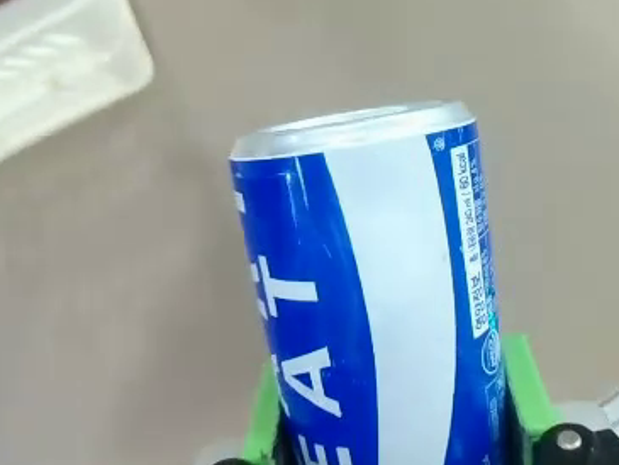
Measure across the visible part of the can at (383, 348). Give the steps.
Actual size ≈ 4.4 cm
Opposite edges: (274, 364), (499, 332)
Size in the image = √((499 − 274)² + (364 − 332)²) = 227 px
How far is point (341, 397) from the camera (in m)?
0.111
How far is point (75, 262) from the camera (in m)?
0.336
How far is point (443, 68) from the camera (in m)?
0.416
